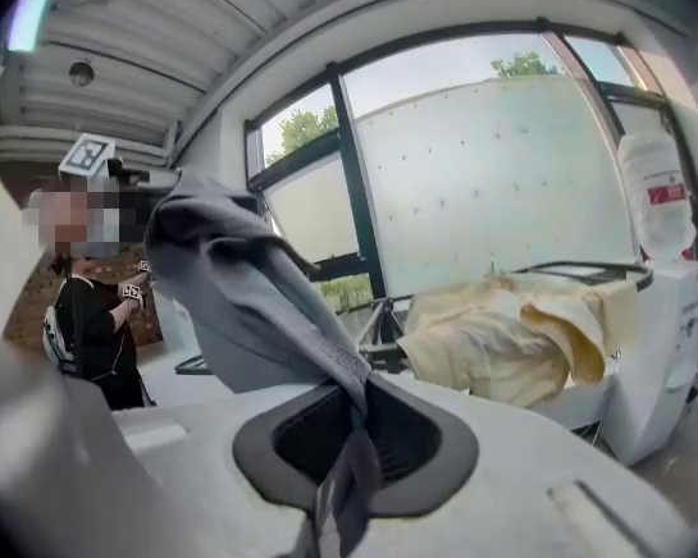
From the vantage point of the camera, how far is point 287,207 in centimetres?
150.5

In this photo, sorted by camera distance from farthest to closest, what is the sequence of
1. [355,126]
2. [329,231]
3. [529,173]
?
[329,231] → [355,126] → [529,173]

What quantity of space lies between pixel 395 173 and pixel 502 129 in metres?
0.677

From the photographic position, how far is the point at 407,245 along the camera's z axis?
105.1 centimetres

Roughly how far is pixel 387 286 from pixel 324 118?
4.147 feet

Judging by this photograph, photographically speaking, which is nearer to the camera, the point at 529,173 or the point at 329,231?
the point at 529,173

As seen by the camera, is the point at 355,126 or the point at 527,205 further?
the point at 355,126

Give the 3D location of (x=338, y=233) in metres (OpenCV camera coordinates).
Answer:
(-0.077, -0.331, 1.390)

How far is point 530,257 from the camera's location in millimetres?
764

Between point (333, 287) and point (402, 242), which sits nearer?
point (402, 242)

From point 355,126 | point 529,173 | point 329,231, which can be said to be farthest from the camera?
point 329,231

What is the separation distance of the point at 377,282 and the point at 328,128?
1.120 m

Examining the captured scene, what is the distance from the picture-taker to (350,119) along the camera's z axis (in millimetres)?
1001

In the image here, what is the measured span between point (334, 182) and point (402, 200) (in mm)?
526

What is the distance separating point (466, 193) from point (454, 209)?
4.33 inches

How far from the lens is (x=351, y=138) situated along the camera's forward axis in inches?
39.36

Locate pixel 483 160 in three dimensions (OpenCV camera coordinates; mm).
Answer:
(707, -640, 799)

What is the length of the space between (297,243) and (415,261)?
98.2cm

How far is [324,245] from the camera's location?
58.14 inches

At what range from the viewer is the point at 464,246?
91.7 cm

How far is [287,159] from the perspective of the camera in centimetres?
125.0

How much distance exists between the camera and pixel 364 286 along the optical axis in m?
1.201

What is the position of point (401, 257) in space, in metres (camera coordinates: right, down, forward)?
(0.299, -0.122, 1.076)
